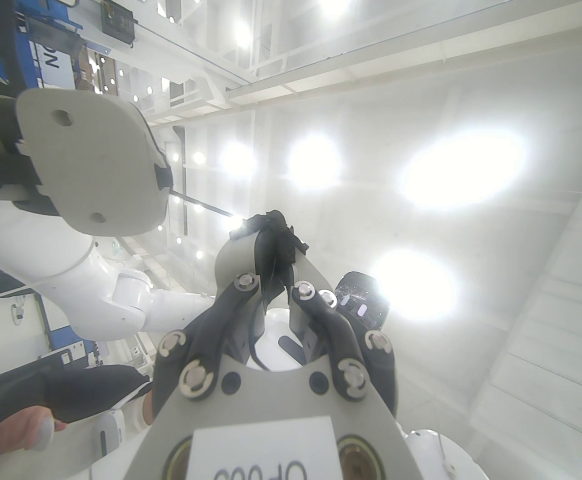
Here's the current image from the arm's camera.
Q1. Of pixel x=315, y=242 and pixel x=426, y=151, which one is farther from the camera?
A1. pixel x=315, y=242

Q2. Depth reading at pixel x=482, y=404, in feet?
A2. approx. 11.6 ft

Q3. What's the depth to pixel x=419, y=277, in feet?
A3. approx. 12.4 ft

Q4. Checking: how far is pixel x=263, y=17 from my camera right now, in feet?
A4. approx. 13.6 ft

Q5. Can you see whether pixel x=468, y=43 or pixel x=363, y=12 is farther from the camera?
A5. pixel x=363, y=12

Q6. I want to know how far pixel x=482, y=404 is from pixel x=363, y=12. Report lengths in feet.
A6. approx. 22.3 ft

